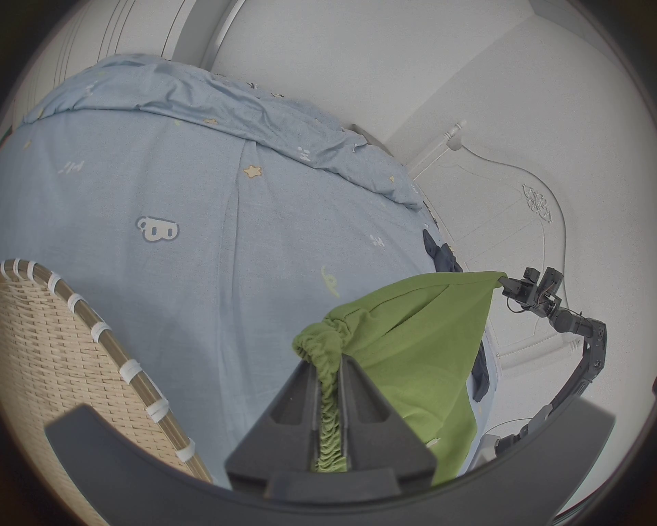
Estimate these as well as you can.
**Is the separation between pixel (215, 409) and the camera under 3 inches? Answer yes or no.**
no

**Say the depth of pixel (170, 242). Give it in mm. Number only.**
156

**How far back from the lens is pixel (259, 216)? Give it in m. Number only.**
0.25

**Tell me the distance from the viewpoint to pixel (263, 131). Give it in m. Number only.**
0.34

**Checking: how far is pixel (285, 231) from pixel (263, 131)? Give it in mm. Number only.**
276

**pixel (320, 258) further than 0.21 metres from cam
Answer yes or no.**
yes

